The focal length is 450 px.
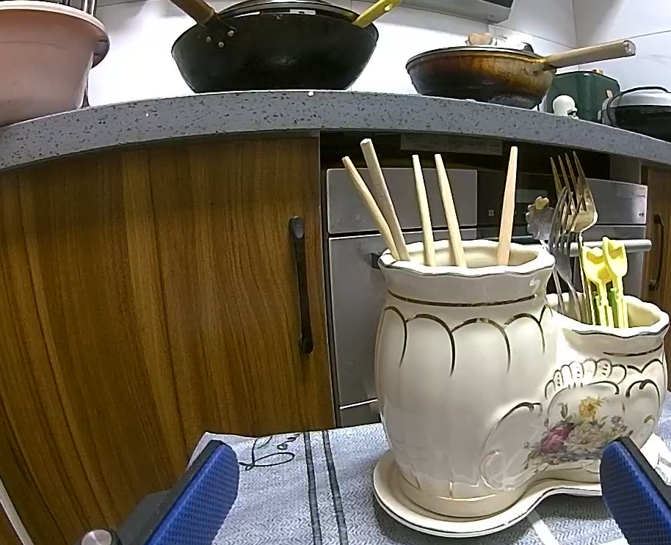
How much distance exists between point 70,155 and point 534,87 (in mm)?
800

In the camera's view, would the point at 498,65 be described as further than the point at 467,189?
Yes

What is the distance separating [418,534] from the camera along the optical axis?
0.713 ft

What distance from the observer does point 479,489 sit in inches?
7.64

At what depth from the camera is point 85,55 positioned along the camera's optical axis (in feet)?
1.419

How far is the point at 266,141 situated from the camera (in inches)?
18.47

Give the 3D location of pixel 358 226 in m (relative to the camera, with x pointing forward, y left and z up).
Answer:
(0.515, -0.026, 0.053)

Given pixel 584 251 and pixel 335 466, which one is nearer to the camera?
pixel 584 251

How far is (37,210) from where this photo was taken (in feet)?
1.314

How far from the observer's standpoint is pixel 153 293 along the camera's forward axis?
1.491ft

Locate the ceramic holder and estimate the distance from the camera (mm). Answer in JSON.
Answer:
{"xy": [515, 383], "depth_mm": 178}

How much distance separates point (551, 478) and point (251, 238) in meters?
0.372

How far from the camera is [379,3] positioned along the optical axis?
1.952 ft

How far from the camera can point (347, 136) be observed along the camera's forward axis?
543 mm

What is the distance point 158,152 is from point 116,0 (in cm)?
74.2

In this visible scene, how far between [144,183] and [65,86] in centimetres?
16.5

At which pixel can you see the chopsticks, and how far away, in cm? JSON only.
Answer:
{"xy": [451, 221], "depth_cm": 24.7}

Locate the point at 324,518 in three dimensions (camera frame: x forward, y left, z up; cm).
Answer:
(23.5, 1.1, -14.1)

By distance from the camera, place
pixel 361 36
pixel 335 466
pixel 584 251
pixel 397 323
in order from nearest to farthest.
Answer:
pixel 397 323, pixel 584 251, pixel 335 466, pixel 361 36
